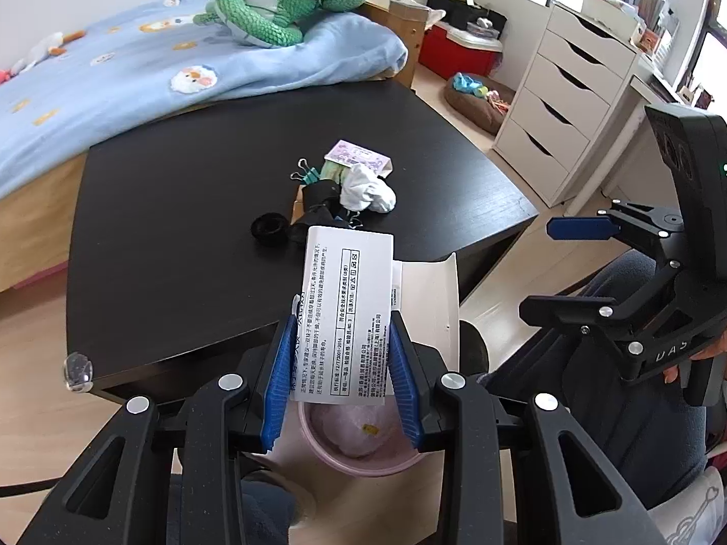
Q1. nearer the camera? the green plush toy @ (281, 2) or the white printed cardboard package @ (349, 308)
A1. The white printed cardboard package.

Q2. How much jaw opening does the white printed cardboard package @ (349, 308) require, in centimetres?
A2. 3.4 cm.

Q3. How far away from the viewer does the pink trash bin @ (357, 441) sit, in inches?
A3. 19.4 in.

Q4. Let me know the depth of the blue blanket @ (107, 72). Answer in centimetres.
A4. 51.1 cm.

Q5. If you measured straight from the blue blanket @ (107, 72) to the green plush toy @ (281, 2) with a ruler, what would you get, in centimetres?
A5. 44.8 cm.

